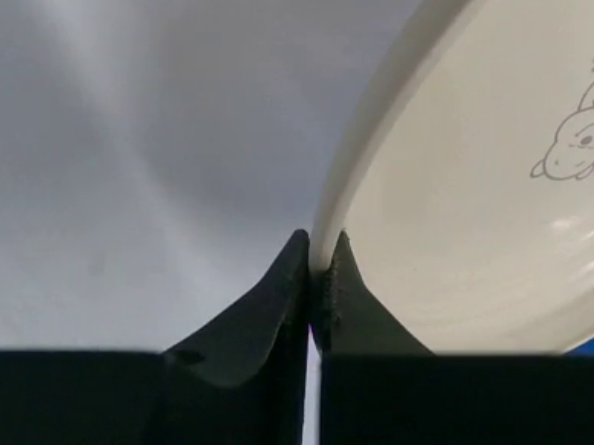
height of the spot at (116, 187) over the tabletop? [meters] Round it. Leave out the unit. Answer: 0.00
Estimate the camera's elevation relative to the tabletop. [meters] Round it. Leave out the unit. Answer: 0.21
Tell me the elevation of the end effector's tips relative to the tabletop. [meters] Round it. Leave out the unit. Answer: 0.11
